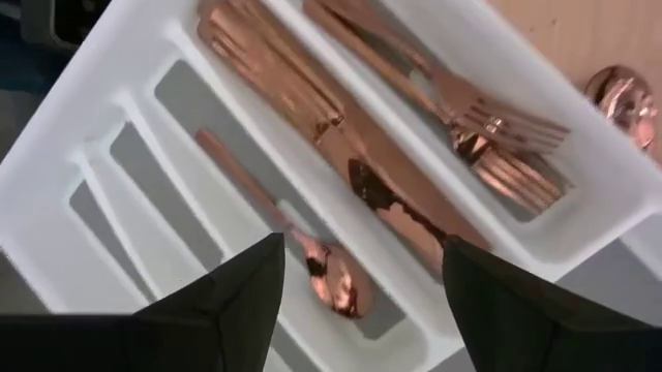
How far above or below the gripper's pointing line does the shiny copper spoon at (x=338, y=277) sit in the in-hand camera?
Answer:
In the eye-in-hand camera, the up/down gap between the gripper's aim and the shiny copper spoon at (x=338, y=277) is 68 mm down.
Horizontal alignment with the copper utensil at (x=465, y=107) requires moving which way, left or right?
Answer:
To bring the tool in line with the copper utensil at (x=465, y=107), nudge it right.
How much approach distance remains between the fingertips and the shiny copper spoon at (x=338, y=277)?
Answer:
The gripper's remaining advance to be level with the shiny copper spoon at (x=338, y=277) is 78 mm.
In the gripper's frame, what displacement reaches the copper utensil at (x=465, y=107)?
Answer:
The TCP reaches the copper utensil at (x=465, y=107) after a tool-frame translation of 63 mm right, 32 mm up and 91 mm forward.
